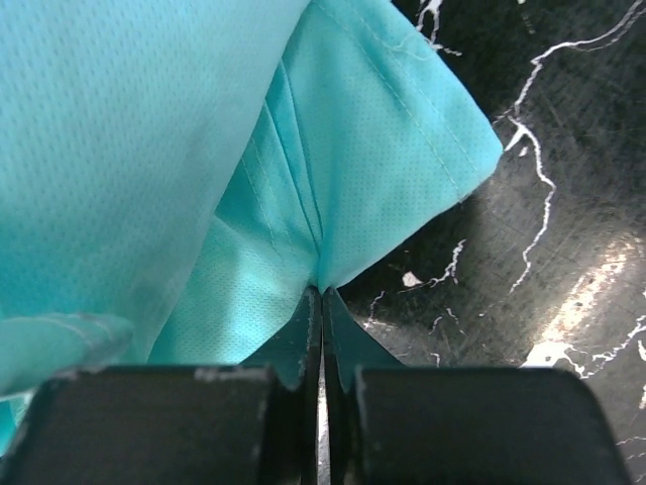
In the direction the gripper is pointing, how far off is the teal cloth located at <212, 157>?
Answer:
0.6 centimeters.
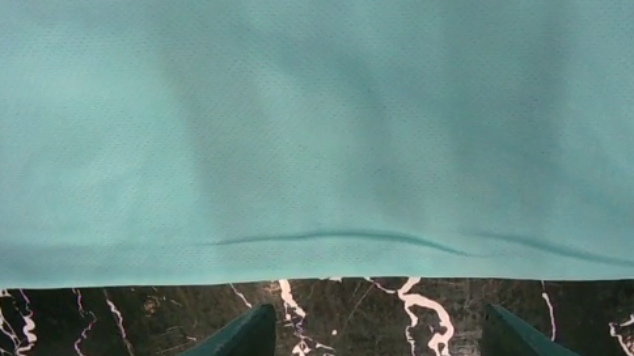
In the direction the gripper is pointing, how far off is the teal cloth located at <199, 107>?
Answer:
6.6 centimeters.
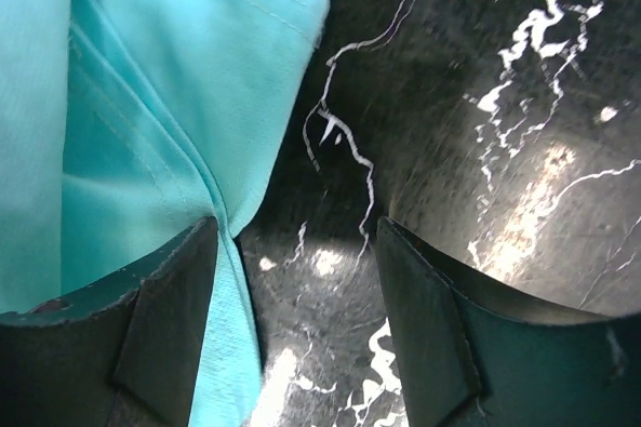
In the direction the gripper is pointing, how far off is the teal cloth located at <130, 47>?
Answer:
4.0 centimeters.
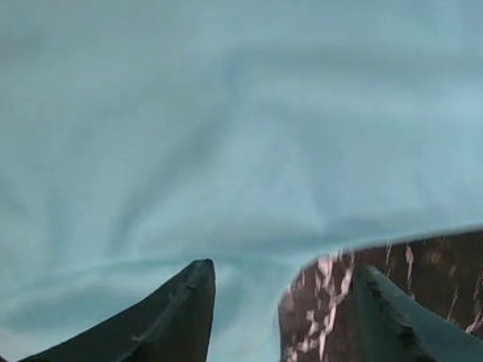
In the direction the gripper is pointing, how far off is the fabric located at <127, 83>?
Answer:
12.5 centimeters.
